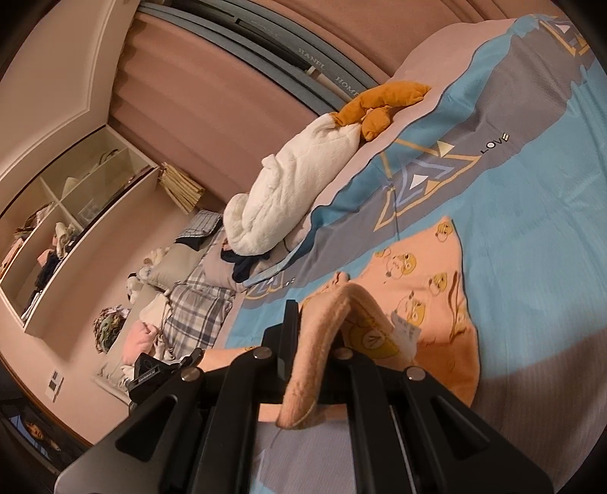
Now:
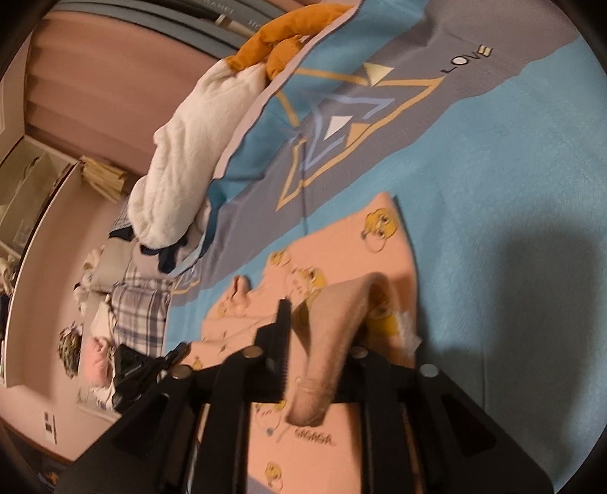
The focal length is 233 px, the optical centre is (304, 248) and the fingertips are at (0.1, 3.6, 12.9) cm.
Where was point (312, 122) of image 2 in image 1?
[401, 176]
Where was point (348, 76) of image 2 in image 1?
[426, 149]
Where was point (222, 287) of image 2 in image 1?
[318, 283]
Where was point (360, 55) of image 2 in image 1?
[436, 135]
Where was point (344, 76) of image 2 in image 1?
[424, 148]
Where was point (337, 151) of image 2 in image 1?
[419, 196]
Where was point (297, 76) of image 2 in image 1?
[395, 144]
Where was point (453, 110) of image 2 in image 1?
[483, 175]
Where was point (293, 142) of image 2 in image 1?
[386, 188]
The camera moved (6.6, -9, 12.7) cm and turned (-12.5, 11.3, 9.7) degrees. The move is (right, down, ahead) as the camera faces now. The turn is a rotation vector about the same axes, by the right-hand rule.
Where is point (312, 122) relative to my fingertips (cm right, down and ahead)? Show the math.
Match in image 1: (401, 176)
Lens distortion: too large to triangulate
Depth by eye ≈ 27.5 cm
Right of the camera ≈ 1.1 cm
Down from the camera ≈ -16.6 cm
From the fingertips = (right, down, depth) − fingertips = (1.1, -16.6, 27.5) − (0.1, 3.6, 12.9) = (1.0, -20.2, 14.6) cm
Would closing now pinch that exact spot? no
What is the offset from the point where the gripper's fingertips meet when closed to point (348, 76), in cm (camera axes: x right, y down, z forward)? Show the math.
Match in image 1: (426, 149)
Lens distortion: too large to triangulate
Depth by eye ≈ 21.7 cm
Right of the camera ≈ 5.2 cm
Down from the camera ≈ -20.3 cm
From the fingertips = (right, down, depth) − fingertips = (5.2, -20.3, 21.7) − (0.1, 3.6, 12.9) = (5.1, -23.9, 8.8) cm
Would closing now pinch that exact spot? no
